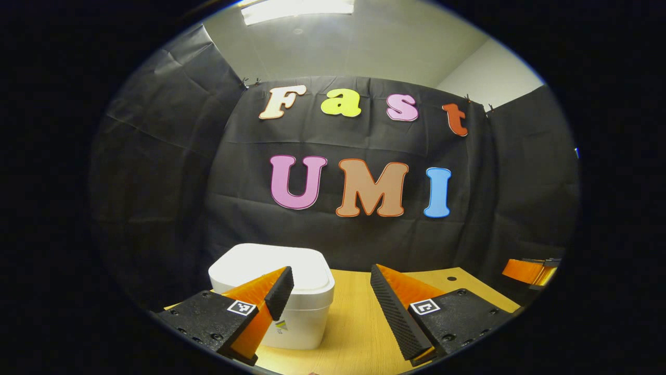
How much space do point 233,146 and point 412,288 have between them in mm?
1033

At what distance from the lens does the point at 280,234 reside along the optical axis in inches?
30.55

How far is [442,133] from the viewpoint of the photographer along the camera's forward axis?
2.226 ft

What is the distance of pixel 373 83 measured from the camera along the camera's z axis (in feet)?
2.519

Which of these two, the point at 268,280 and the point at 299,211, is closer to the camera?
the point at 268,280

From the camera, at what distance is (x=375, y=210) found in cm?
72.7

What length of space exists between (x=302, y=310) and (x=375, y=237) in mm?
610

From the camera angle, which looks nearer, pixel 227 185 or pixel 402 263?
pixel 402 263

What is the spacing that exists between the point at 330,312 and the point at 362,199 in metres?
0.541

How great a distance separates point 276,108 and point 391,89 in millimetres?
692

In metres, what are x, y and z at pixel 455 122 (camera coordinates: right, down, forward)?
(0.703, -0.434, 0.672)

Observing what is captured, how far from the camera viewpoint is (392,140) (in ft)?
2.375

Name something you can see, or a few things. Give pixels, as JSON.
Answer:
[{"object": "white square garbage bin", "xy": [296, 292]}, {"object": "wooden desk", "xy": [353, 323]}]

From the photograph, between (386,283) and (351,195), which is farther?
(351,195)

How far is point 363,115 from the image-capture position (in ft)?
2.496

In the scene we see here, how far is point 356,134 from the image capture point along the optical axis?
0.756 meters

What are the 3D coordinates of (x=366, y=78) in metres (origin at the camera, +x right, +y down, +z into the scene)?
(0.211, -0.777, 0.781)

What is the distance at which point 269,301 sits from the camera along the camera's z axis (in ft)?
0.264
